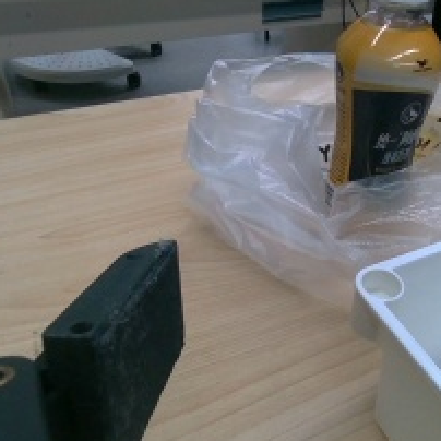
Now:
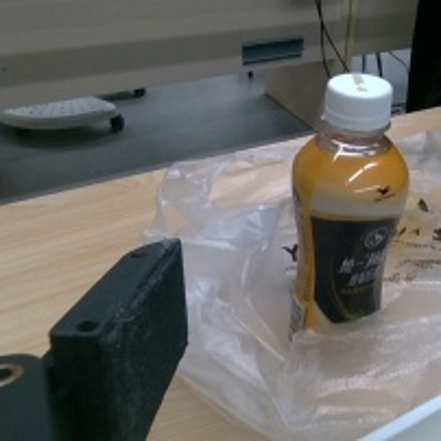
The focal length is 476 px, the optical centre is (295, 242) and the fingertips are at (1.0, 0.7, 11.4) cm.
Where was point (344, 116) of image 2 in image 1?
out of view
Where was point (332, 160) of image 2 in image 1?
[377, 34]
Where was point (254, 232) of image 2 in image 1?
[295, 115]
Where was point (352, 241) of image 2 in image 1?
[388, 116]
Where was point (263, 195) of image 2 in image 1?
[298, 100]
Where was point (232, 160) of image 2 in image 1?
[273, 63]
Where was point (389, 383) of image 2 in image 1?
[424, 216]
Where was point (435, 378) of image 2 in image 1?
out of view
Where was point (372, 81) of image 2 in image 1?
out of view
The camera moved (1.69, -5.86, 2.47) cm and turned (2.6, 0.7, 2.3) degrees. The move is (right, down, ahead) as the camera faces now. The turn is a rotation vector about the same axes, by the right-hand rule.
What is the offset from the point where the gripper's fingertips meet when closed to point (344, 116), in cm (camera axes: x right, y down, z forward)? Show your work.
Same point in image 1: out of view, so can't triangulate
Estimated depth ≈ 20.7 cm
Right of the camera = (x - centre x) × depth / focal length = (344 - 295) × 20.7 / 476 = 2.1 cm
Down from the camera = (y - centre y) × depth / focal length = (116 - 242) × 20.7 / 476 = -5.5 cm
From the fingertips = (right, down, depth) - fingertips = (2.1, -5.5, 20.7) - (1.0, 0.7, 11.4) = (1.1, -6.2, 9.3) cm
Would closing now pinch that exact spot? no
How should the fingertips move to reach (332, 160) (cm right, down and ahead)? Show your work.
Same point in image 1: (377, 34)
Lens distortion: small
Without the rotation = (377, 34) rotated by (-2.6, -0.7, -2.3) degrees = (362, 57)
Parallax in y = 57 - 160 = -103 px
Pixels from centre = 57 - 242 = -185 px
Depth = (focal length × move down - pixels from centre × move ahead) / parallax = (476 × (-5.86) - (-185) × 2.47) / (-103) = (-2789.36 - (-456.95)) / (-103) = -2332.41 / (-103) = 22.6 cm
Right of the camera = (x - centre x) × depth / focal length = (332 - 295) × 22.6 / 476 = 1.8 cm
Down from the camera = (y - centre y) × depth / focal length = (160 - 242) × 22.6 / 476 = -3.9 cm
From the fingertips = (right, down, depth) - fingertips = (1.8, -3.9, 22.6) - (1.0, 0.7, 11.4) = (0.8, -4.6, 11.2) cm
Would closing now pinch that exact spot? no
